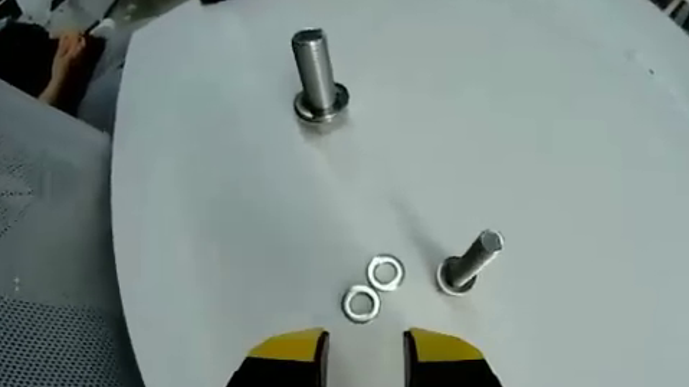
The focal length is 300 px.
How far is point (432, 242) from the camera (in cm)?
15.6
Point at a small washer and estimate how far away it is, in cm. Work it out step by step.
Position in the image: (354, 291)
Edge pixels: (347, 290), (374, 317)
Size in pixels = sqrt((374 - 347)^2 + (317 - 290)^2) = 38 px
Real size ≈ 1.9 cm
Distance = focal length * real size / size in pixels = 300 * 1.9 / 38 = 15.0 cm
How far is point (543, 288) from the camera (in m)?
0.137
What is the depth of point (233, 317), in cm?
14.4
